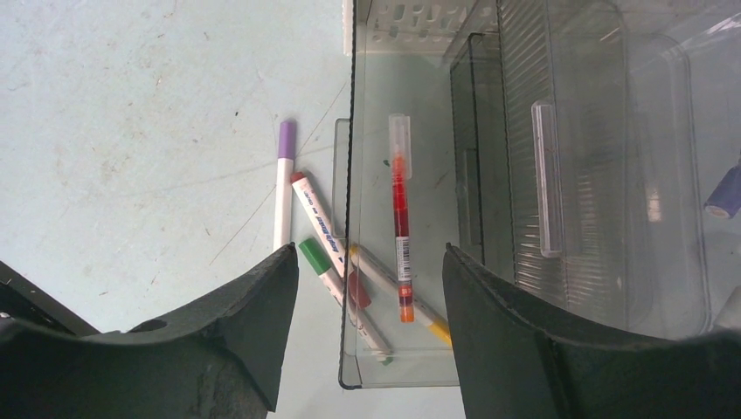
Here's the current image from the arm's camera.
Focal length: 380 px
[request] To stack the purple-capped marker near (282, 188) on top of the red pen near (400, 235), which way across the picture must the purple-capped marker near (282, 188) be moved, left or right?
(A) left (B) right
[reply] B
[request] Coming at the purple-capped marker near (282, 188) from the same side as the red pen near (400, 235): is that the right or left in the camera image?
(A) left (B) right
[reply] B
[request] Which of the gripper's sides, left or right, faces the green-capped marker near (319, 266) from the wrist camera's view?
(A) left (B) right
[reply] A
